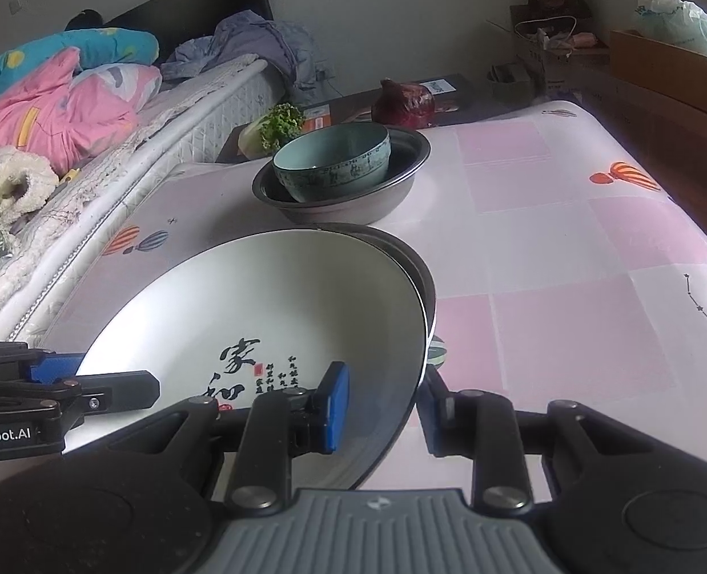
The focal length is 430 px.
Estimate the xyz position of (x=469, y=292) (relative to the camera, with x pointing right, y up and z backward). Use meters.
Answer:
(0.080, -0.004, -0.290)

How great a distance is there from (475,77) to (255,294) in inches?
74.90

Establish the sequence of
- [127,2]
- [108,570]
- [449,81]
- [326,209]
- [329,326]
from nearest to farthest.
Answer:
[108,570], [329,326], [326,209], [449,81], [127,2]

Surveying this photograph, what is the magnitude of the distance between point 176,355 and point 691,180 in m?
0.994

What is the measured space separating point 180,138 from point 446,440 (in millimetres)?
985

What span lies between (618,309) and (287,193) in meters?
0.308

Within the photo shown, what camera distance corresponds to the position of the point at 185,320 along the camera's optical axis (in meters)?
0.212

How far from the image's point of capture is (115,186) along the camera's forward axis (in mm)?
659

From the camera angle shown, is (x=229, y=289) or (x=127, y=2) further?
(x=127, y=2)

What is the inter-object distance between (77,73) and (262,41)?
2.316ft

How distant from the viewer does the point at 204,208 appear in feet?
1.642

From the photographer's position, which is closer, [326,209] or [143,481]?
[143,481]

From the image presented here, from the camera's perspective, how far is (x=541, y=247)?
30.5 centimetres

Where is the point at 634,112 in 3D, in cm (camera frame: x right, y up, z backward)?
(66.1, 41.4, -79.5)

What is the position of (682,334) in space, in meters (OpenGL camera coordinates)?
(0.204, -0.032, -0.209)

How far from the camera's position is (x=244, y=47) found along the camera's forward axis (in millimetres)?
1369

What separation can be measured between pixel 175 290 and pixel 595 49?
162.5 centimetres

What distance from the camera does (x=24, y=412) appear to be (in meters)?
0.120

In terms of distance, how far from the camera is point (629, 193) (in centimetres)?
32.8

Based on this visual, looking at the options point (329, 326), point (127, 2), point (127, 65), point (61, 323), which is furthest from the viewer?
point (127, 2)

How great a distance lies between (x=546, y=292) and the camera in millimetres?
270

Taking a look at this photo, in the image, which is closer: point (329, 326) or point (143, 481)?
point (143, 481)

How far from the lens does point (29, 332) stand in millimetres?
465
